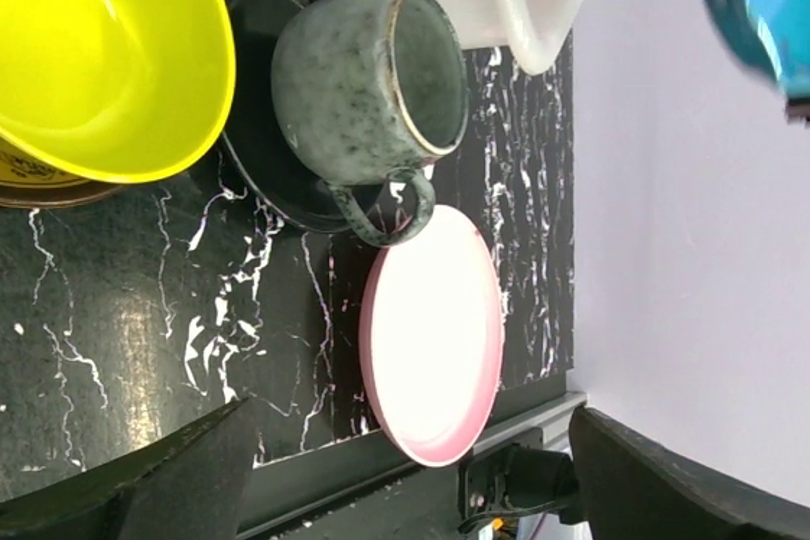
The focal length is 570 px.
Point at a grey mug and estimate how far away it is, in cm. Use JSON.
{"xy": [368, 74], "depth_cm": 25.5}
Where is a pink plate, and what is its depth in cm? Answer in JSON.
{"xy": [432, 332], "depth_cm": 45.9}
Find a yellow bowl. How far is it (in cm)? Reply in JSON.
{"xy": [109, 87], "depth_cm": 22.3}
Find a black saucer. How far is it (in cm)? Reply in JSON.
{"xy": [263, 156], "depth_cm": 29.3}
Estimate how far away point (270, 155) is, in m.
0.298
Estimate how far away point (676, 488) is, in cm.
9.1
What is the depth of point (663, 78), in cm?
75.7
